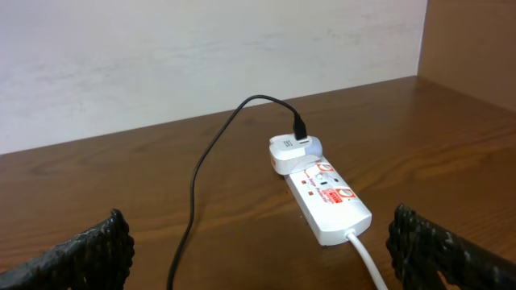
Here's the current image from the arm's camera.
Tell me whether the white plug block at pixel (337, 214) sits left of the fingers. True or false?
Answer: False
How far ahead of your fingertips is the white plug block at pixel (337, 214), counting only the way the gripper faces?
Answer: The white plug block at pixel (337, 214): 153 mm.
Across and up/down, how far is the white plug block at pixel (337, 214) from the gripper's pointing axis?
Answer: Go 87 mm to the right and 115 mm down.
